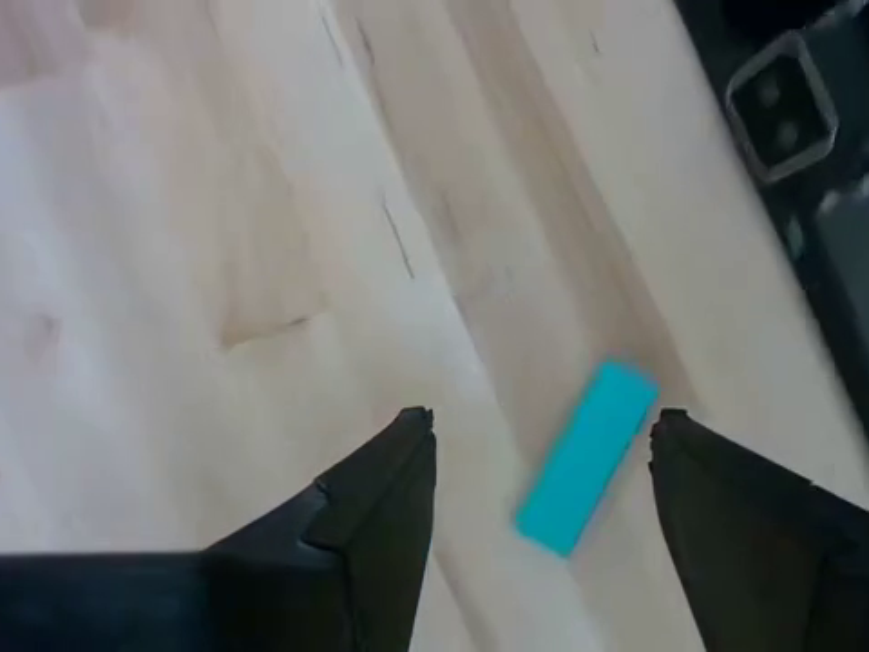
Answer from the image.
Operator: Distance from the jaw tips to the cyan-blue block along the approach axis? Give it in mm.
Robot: 113 mm
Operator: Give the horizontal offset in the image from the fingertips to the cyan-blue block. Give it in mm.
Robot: Right: 35 mm
